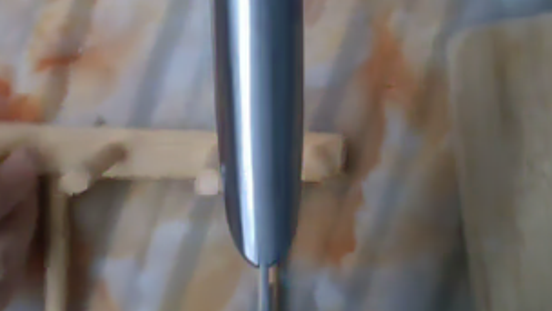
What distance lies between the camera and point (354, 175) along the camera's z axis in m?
0.375

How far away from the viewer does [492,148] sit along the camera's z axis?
35.9 centimetres

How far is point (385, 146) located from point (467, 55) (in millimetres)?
55

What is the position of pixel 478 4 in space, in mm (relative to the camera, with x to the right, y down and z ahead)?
(91, -68, 369)

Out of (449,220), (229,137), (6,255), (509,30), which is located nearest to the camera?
(229,137)

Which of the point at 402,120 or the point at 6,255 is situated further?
the point at 402,120

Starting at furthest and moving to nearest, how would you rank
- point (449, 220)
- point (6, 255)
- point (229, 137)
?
point (449, 220) > point (6, 255) > point (229, 137)

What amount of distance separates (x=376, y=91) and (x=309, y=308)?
10.5 centimetres

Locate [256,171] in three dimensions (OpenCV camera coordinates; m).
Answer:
(-0.004, 0.003, 0.156)

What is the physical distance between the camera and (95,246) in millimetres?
374

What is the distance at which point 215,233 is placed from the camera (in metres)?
0.376

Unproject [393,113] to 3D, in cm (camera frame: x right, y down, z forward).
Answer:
(5.3, -1.9, 37.3)

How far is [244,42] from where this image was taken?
14.9 centimetres

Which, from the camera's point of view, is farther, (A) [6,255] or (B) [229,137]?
(A) [6,255]

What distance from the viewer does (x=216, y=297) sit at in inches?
14.91

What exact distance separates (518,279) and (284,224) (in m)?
0.234

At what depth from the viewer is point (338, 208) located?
37.6cm

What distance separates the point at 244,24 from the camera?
0.148m

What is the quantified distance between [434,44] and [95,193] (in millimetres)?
168

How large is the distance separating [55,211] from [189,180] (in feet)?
0.201

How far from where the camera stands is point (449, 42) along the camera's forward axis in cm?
36.9

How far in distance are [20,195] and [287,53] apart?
0.650ft
